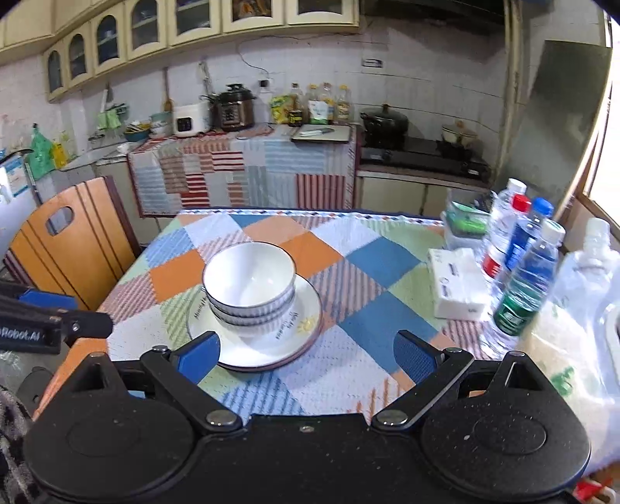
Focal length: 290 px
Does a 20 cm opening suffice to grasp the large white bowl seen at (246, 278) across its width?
yes
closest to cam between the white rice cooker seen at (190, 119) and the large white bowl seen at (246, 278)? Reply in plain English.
Between the white rice cooker seen at (190, 119) and the large white bowl seen at (246, 278), the one more in the foreground is the large white bowl.
